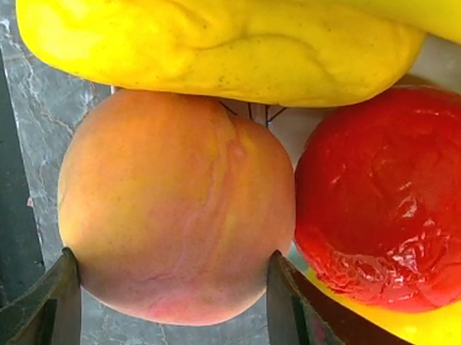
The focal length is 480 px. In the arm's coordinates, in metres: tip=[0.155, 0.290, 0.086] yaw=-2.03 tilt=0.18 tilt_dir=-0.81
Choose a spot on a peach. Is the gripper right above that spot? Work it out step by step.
Peach: at (175, 203)
Spot straight below the gripper: (178, 265)
Offset right in the image ≈ 0.000 m
Offset up in the image ≈ 0.027 m
Image right, in the arm's axes = (cos(yaw), sin(yaw)) = (cos(-2.03), sin(-2.03)) = (-0.443, -0.896)
Image up, in the arm's axes = (-sin(yaw), cos(yaw)) = (0.896, -0.443)
Move = offset right × image right + offset up × image up = 0.000 × (-0.443, -0.896) + 0.027 × (0.896, -0.443) = (0.024, -0.012) m
Target = tip + move = (0.155, 0.290) + (0.024, -0.012) = (0.179, 0.278) m
Length of the move = √(0.024² + (-0.012)²) = 0.027 m
Lined up (within 0.02 m)? 0.027 ≥ 0.02, so no
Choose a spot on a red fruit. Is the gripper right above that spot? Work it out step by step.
Red fruit: at (409, 197)
Spot straight below the gripper: (178, 265)
Offset right in the image ≈ 0.065 m
Offset up in the image ≈ 0.027 m
Image right, in the arm's axes = (cos(yaw), sin(yaw)) = (cos(-2.03), sin(-2.03)) = (-0.443, -0.896)
Image up, in the arm's axes = (-sin(yaw), cos(yaw)) = (0.896, -0.443)
Move = offset right × image right + offset up × image up = 0.065 × (-0.443, -0.896) + 0.027 × (0.896, -0.443) = (-0.005, -0.070) m
Target = tip + move = (0.155, 0.290) + (-0.005, -0.070) = (0.150, 0.220) m
Length of the move = √((-0.005)² + (-0.070)²) = 0.070 m
Lined up (within 0.02 m)? 0.070 ≥ 0.02, so no
